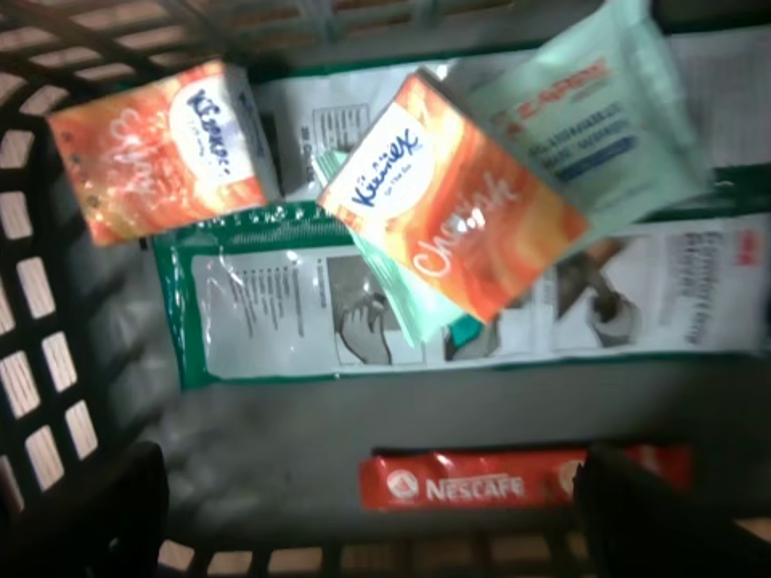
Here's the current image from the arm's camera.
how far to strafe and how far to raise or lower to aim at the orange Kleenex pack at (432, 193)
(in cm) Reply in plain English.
Pointing the fingers straight at the orange Kleenex pack at (432, 193) calls for a shift of 2.1cm to the right and 2.7cm up.
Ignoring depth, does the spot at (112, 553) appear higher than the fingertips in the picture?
No.
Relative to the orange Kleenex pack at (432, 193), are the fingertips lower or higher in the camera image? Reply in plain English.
In the camera image, the fingertips appear lower than the orange Kleenex pack at (432, 193).
